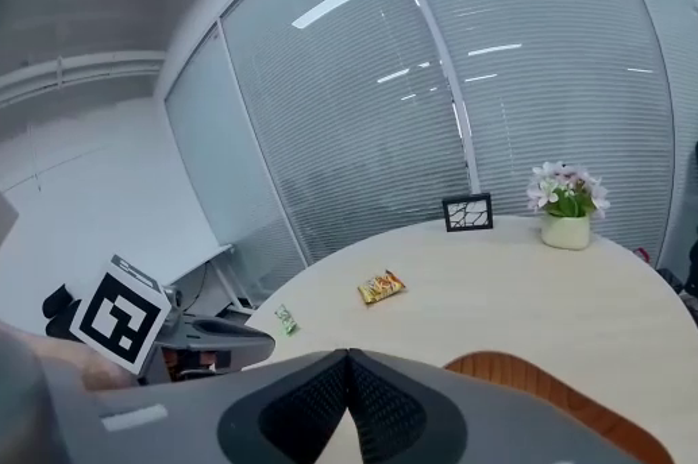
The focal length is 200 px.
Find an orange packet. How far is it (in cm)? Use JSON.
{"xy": [381, 289], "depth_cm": 43.4}
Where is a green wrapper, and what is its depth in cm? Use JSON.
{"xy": [286, 317], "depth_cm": 46.4}
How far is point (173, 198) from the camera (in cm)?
146.6
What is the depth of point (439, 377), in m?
0.074
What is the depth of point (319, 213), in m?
1.168
